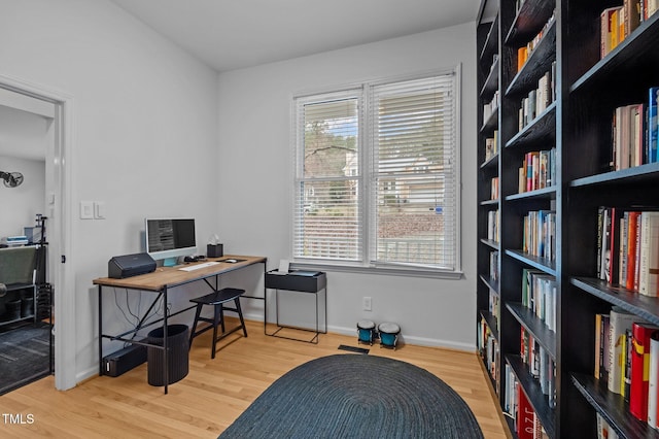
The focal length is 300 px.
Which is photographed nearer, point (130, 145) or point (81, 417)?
point (81, 417)

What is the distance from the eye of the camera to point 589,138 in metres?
1.03

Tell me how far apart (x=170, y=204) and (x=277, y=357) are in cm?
175

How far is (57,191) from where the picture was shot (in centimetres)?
207

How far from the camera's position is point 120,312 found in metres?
2.45

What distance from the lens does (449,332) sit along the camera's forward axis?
2711 millimetres

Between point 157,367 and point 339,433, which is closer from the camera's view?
point 339,433

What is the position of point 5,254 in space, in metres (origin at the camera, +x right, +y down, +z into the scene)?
(-3.26, 0.35, 3.02)

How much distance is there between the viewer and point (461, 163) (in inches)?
105

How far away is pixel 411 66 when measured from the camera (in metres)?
2.78

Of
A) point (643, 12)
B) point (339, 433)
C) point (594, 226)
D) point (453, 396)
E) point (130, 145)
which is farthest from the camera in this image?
point (130, 145)

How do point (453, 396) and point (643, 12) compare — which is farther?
point (453, 396)

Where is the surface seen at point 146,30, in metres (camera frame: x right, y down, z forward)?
(-1.62, -1.67, 2.65)

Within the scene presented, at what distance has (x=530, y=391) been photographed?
1397 millimetres

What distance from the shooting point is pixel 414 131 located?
2.80m

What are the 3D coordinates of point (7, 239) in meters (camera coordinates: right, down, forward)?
(-3.64, 0.23, 3.40)

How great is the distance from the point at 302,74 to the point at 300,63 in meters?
0.13

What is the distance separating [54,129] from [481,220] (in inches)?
130

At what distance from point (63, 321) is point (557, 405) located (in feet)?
9.30

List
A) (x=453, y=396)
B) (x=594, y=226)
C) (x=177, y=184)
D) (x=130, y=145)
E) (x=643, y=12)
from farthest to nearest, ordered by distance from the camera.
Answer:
(x=177, y=184)
(x=130, y=145)
(x=453, y=396)
(x=594, y=226)
(x=643, y=12)

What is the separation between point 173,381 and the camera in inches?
84.7

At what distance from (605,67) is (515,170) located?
93cm

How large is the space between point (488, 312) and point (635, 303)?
179 centimetres
